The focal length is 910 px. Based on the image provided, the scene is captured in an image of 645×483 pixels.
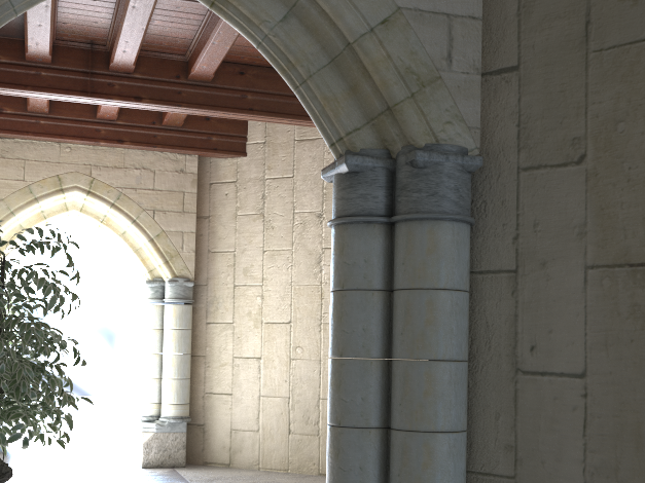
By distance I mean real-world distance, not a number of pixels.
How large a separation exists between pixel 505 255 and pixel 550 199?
24cm

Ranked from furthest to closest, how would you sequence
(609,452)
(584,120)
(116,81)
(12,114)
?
1. (12,114)
2. (116,81)
3. (584,120)
4. (609,452)

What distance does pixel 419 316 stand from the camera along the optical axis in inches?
116

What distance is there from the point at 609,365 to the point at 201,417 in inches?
250

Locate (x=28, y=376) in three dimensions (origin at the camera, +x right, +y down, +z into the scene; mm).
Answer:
(-1282, 590, 3955)

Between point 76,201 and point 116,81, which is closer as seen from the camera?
point 116,81

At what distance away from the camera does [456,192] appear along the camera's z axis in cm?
301

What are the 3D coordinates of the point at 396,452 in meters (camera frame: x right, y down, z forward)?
(0.24, 0.69, 2.94)

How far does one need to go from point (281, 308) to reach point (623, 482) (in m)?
5.85

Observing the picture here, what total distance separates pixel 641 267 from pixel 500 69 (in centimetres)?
87

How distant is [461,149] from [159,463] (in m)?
6.05

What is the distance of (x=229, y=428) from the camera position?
846cm

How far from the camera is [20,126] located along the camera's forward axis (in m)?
8.16

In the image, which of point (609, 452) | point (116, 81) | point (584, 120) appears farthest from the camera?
point (116, 81)

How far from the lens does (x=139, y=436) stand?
27.9ft

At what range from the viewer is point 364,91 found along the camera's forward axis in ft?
10.1

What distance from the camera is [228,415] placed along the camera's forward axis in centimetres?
849

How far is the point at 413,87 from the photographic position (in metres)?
3.04

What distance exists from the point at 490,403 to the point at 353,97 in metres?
1.13

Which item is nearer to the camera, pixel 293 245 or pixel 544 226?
pixel 544 226

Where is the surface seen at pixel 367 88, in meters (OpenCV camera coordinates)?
(0.15, -0.50, 3.07)

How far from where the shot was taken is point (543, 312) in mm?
2917

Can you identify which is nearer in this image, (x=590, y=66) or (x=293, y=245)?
(x=590, y=66)
